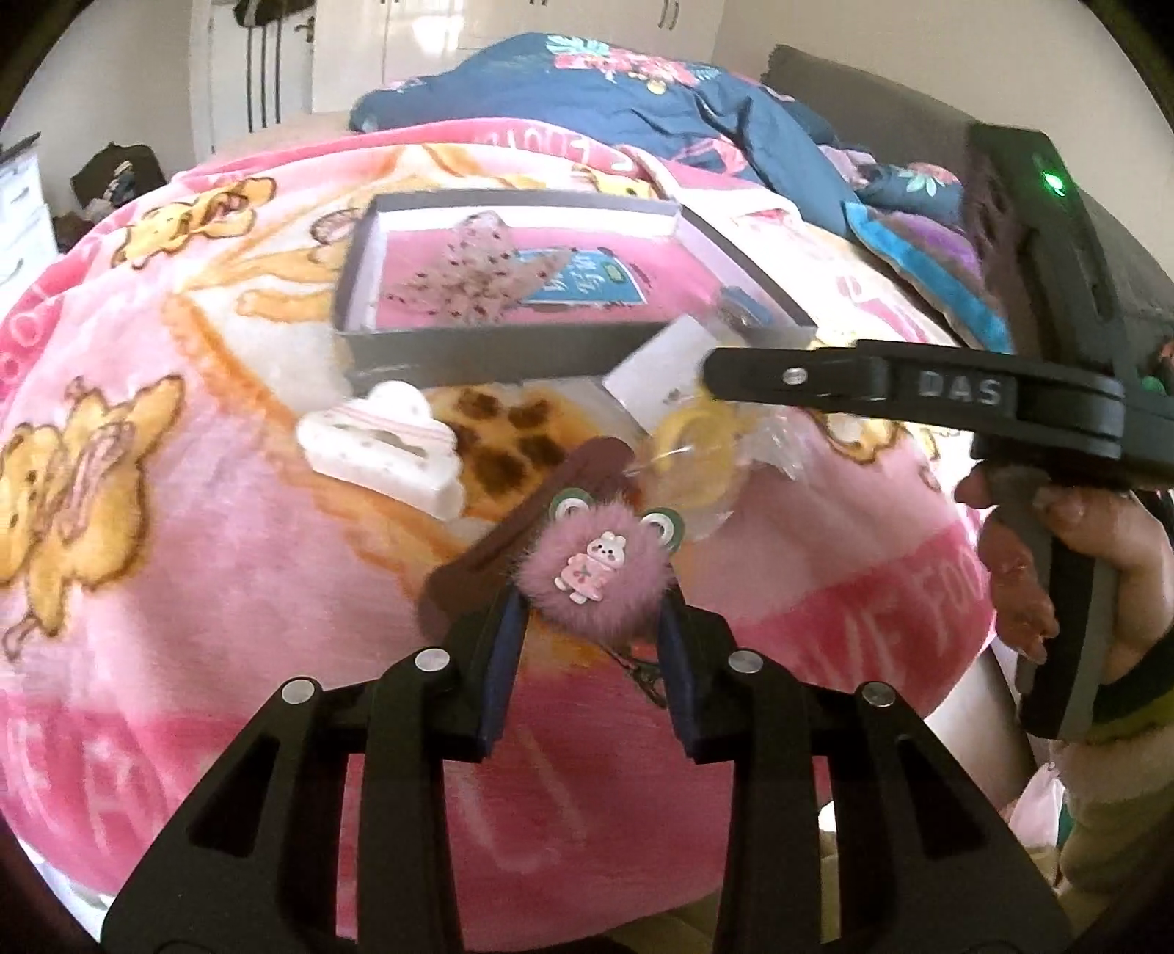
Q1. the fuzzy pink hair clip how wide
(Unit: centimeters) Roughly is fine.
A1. 3 cm

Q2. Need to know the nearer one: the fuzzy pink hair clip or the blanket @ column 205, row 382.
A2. The fuzzy pink hair clip

